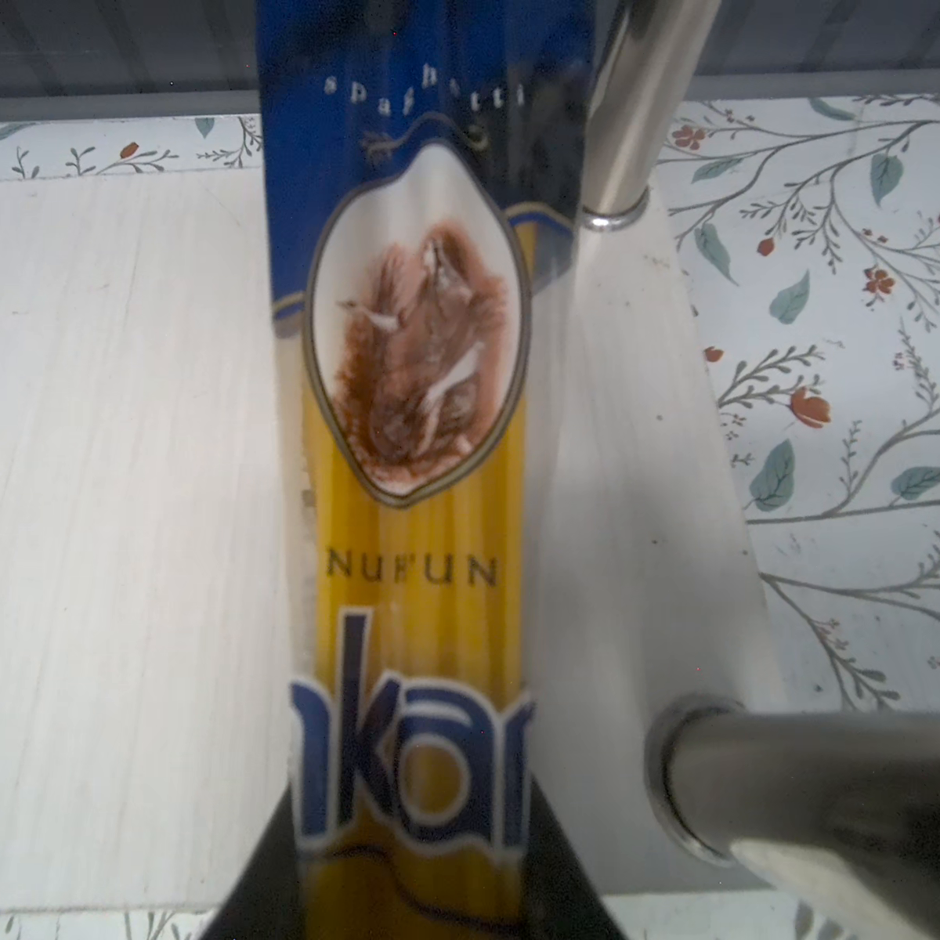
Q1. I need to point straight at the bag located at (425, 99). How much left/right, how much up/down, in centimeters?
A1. right by 0, then up by 10

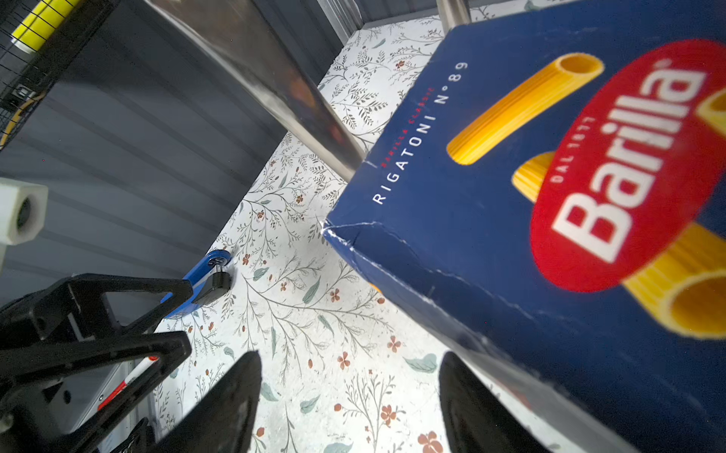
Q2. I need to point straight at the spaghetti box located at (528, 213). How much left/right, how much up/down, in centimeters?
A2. right by 6, then up by 5

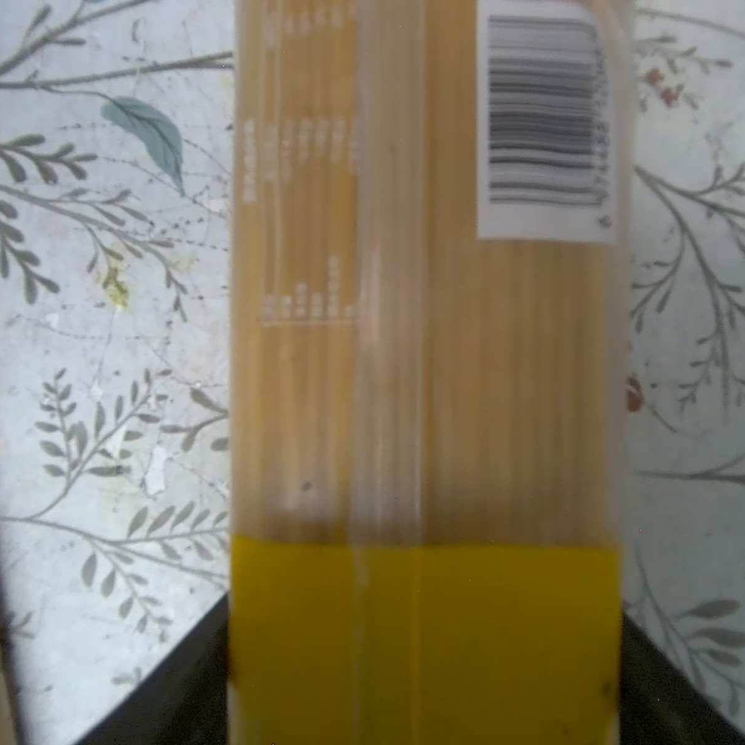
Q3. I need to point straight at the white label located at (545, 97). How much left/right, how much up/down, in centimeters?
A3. right by 2, then up by 9

